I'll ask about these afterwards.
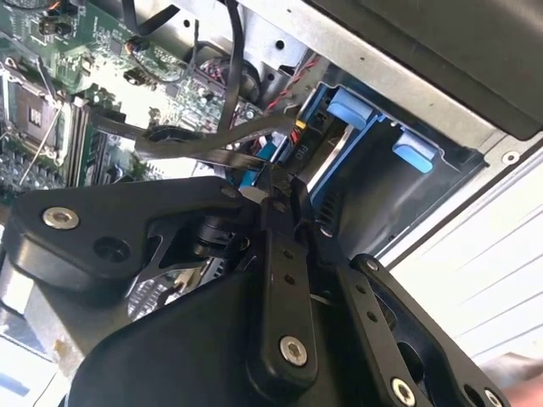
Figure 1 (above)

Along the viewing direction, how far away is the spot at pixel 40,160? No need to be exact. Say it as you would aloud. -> thirty-nine centimetres
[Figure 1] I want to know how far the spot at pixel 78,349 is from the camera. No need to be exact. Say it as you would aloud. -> six centimetres
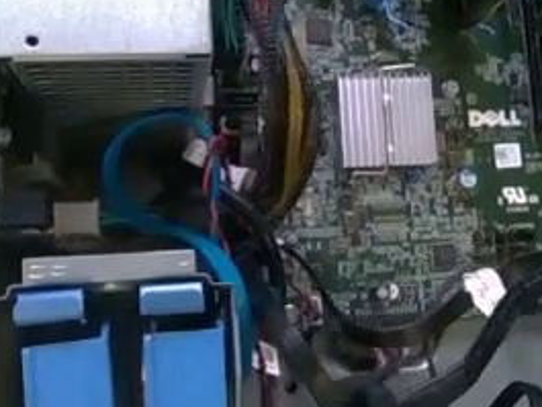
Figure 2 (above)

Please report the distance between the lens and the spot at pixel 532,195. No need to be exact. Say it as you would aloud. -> thirty-seven centimetres
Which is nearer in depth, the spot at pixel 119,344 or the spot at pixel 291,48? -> the spot at pixel 119,344
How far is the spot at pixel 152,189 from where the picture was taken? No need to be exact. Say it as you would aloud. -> twenty-nine centimetres
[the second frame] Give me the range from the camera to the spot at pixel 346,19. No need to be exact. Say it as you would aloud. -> thirty-seven centimetres
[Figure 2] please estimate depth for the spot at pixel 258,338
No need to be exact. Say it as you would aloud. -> twenty-seven centimetres
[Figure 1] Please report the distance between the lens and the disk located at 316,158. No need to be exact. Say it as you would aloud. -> fifteen centimetres
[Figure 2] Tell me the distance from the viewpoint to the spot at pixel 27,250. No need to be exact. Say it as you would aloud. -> twenty-five centimetres
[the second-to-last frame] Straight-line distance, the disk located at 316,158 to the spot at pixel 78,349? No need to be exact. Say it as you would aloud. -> twelve centimetres
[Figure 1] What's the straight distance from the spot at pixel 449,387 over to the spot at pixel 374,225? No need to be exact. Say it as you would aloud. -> twelve centimetres
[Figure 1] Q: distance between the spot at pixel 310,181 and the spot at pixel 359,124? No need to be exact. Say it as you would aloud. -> four centimetres
